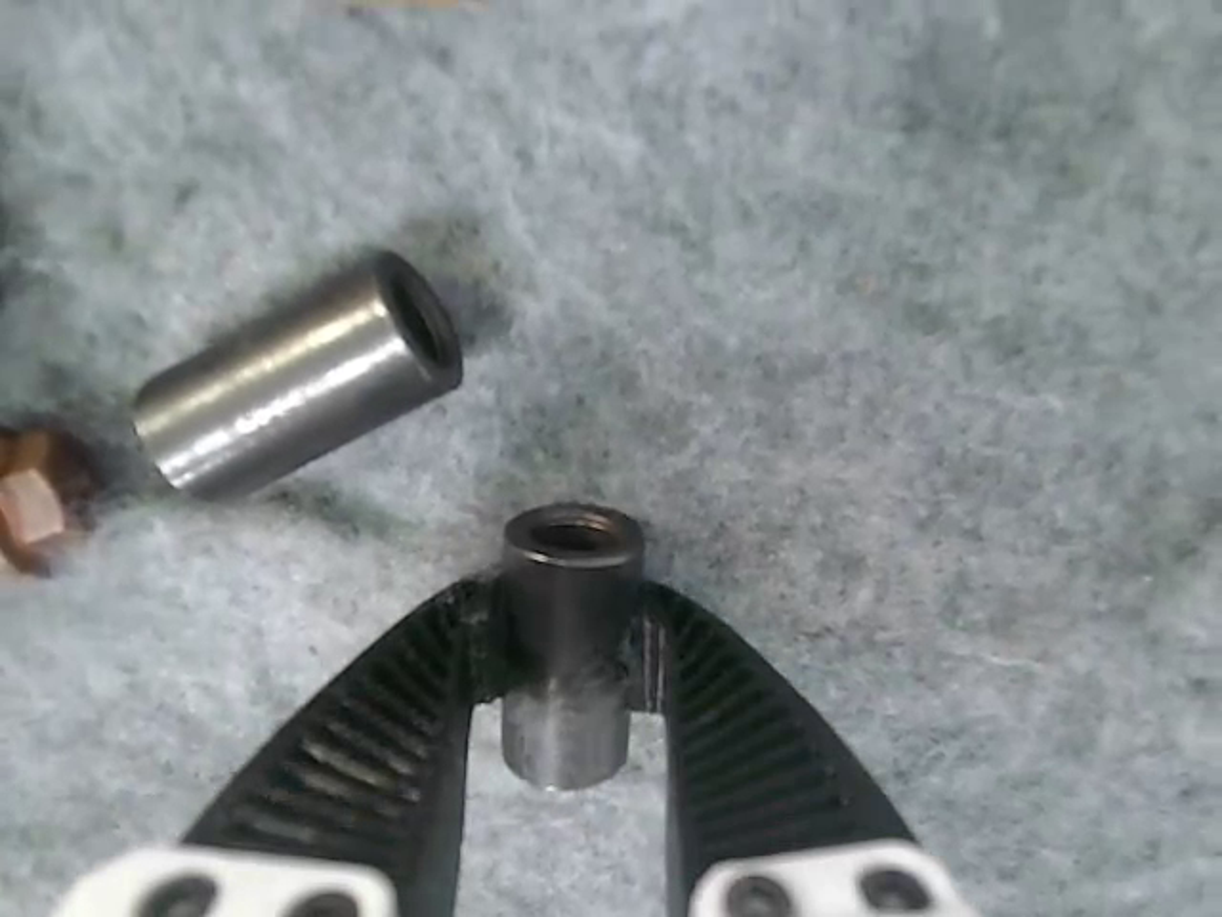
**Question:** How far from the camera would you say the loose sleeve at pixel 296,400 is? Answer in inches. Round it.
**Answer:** Roughly 4in.

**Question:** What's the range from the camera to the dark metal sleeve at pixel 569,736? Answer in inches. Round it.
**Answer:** Estimated at 4in.

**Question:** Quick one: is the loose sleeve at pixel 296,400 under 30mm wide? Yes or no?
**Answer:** Yes.

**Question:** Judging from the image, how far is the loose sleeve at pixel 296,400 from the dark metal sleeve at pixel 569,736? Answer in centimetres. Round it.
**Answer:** Around 5cm.

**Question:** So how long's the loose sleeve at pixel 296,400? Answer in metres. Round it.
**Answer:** I'd put the loose sleeve at pixel 296,400 at 0.04m.

